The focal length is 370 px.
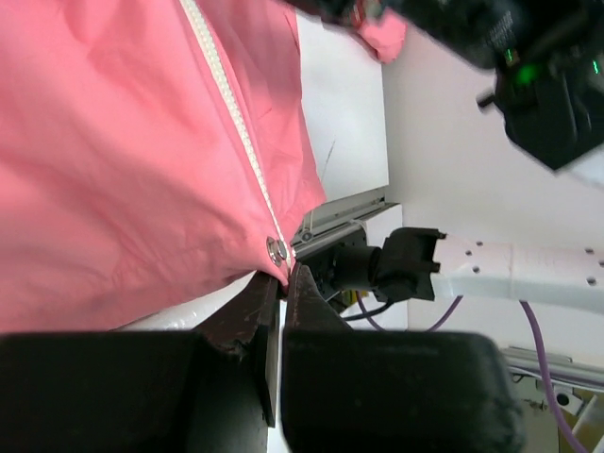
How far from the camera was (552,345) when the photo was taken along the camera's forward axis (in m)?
0.648

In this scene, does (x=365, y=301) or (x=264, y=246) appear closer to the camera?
(x=264, y=246)

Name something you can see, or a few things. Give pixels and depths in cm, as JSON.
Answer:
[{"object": "metal snap", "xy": [276, 249], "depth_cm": 13.1}]

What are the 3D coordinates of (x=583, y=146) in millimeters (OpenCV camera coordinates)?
(181, -53, 236)

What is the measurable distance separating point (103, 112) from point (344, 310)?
471mm

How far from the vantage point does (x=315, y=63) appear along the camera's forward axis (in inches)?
19.64

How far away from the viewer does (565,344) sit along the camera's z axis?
2.087ft

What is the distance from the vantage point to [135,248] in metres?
0.169

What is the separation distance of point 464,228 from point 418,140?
0.194 metres

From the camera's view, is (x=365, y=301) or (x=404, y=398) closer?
(x=404, y=398)

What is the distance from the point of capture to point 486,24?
0.211 m

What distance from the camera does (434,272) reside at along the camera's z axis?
412mm

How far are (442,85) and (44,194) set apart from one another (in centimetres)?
69.2

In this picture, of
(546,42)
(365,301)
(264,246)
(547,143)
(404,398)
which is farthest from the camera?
(365,301)

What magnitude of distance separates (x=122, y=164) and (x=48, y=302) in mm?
74

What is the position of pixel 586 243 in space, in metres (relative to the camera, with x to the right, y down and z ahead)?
(0.465, 0.023, 0.600)

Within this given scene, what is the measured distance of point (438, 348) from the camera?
0.108ft

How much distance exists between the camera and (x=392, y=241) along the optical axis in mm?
465
